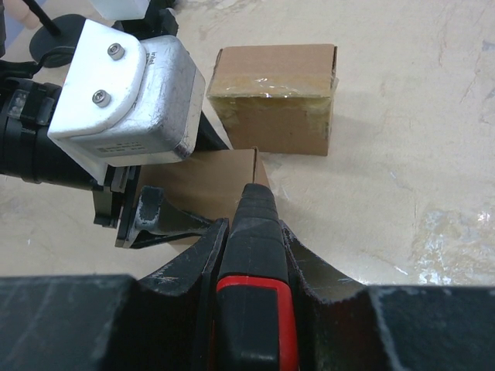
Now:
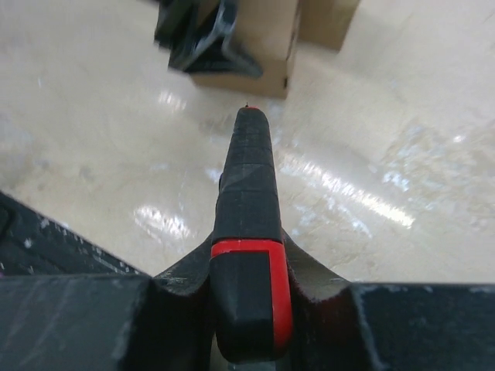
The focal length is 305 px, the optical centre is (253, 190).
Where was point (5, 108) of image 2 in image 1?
out of view
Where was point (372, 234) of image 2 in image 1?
hidden
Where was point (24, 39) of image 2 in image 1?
[19, 201]
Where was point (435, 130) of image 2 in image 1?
[457, 212]
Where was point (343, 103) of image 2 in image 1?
[345, 204]
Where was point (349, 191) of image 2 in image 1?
hidden
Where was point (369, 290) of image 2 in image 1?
on the gripper
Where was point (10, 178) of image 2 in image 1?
out of view
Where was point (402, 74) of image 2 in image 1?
[399, 163]
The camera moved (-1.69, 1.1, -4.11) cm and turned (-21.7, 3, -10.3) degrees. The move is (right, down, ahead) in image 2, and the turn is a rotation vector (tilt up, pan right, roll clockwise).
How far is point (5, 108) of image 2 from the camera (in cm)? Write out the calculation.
In image 1: out of view, so can't triangulate
Estimated depth ≈ 38.2 cm
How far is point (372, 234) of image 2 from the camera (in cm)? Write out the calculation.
In image 1: hidden, so can't triangulate
Estimated depth ≈ 33.4 cm
